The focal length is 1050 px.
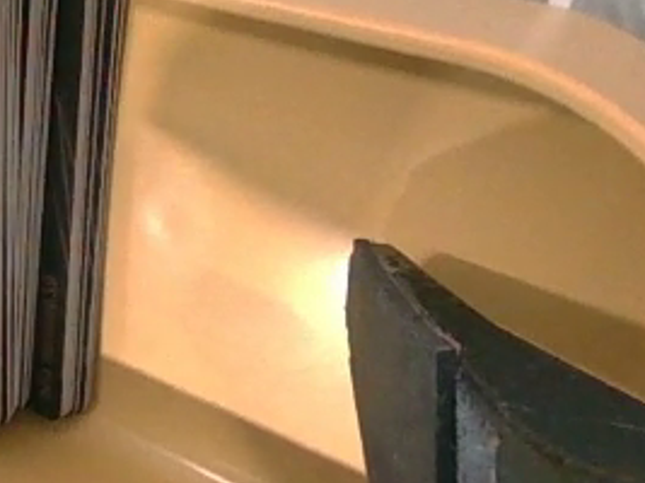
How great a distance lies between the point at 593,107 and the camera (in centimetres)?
10.2

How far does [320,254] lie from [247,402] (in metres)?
0.032

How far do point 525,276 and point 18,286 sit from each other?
8.4 centimetres

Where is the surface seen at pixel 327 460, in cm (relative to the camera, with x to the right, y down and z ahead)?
(0.0, 3.6, 17.9)

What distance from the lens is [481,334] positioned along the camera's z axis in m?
0.111

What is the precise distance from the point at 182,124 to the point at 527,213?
5.8 cm

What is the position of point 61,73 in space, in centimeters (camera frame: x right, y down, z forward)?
(-4.3, -2.7, 16.6)

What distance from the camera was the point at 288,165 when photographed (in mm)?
165

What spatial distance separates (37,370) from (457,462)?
112 mm

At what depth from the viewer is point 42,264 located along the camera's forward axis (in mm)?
180

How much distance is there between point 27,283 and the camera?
0.179 m

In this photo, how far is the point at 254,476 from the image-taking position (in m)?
0.187

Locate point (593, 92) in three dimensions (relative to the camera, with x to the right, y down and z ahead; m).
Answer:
(0.025, -0.014, 0.102)

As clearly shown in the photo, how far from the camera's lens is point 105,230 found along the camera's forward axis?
18.5 cm

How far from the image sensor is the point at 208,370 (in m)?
0.185

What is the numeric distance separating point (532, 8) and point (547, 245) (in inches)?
1.42

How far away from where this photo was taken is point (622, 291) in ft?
0.487
